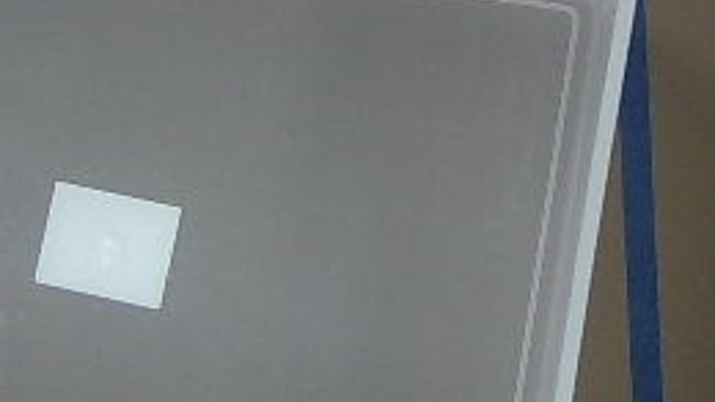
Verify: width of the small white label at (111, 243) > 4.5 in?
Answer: no
